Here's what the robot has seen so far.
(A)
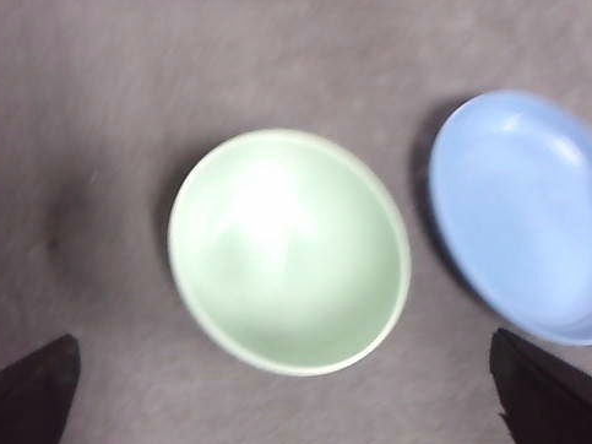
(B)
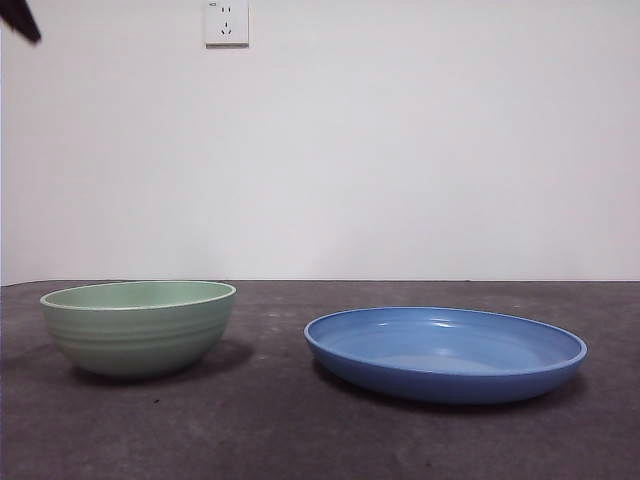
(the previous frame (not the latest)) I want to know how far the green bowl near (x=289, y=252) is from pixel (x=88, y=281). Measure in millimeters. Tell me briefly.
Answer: Roughly 120 mm.
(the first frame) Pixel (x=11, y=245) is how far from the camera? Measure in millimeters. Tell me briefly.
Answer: Looks like 299 mm.
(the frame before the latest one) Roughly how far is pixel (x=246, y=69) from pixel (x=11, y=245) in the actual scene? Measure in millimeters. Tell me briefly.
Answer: Roughly 196 mm in a straight line.
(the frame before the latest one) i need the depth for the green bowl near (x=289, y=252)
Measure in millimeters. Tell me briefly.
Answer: Looks like 352 mm.
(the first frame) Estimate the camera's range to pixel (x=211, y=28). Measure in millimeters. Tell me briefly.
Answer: I'd say 397 mm.
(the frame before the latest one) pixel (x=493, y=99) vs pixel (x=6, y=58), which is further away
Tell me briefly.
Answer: Pixel (x=493, y=99) lies farther out.
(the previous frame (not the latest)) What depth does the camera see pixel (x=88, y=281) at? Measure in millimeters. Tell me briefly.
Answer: Roughly 308 mm.
